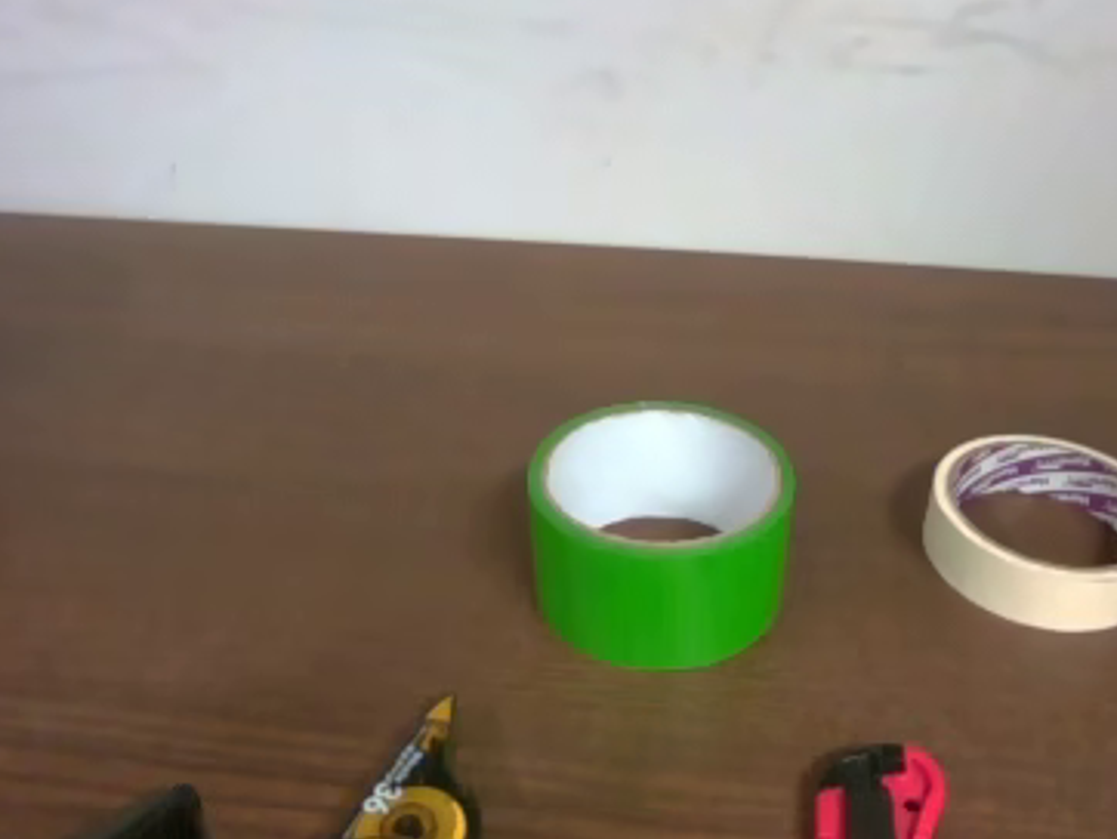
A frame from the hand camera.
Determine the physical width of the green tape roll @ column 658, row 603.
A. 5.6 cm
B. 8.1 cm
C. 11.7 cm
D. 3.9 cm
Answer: B
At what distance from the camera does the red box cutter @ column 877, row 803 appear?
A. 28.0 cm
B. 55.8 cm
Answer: A
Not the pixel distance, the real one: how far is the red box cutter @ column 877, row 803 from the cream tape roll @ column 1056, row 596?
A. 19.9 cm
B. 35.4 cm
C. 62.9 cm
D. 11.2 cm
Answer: D
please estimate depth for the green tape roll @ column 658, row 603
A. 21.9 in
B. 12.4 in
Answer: B
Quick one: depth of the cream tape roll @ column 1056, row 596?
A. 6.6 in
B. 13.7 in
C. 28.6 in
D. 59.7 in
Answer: B
